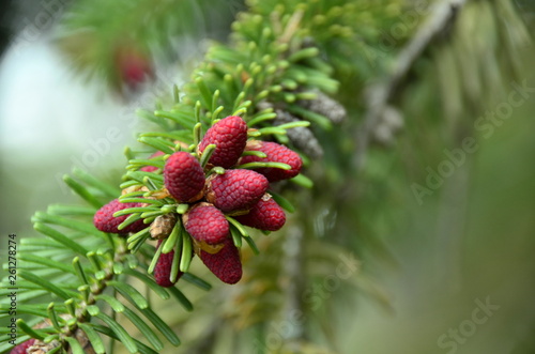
the cluster of red cones located at 216,197 physical width ... 4.5 centimeters
